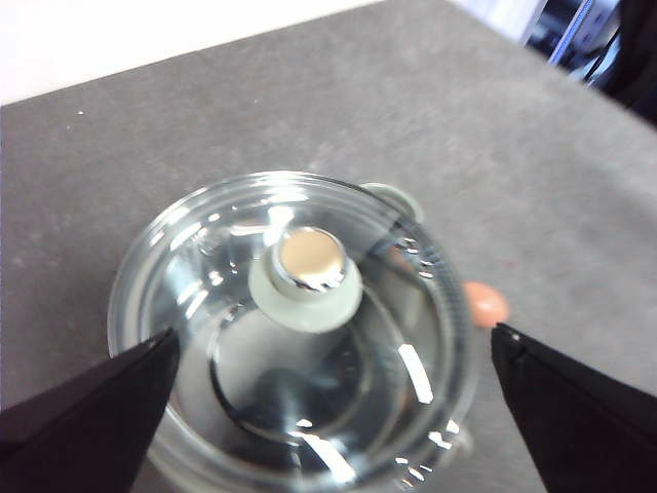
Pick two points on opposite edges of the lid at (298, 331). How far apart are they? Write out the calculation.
Real size ≈ 23.6 cm
Endpoints: (109, 334), (470, 329)
Apparent size = √((470 - 109)² + (334 - 329)²) = 361 px
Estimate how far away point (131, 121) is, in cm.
58.0
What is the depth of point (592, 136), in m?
0.722
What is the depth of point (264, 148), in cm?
58.9
